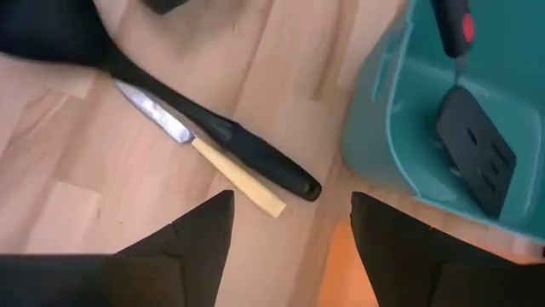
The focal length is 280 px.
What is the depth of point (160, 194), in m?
0.266
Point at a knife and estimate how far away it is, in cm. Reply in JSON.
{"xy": [150, 106], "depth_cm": 27.0}
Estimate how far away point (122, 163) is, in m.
0.264
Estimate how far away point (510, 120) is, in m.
0.323
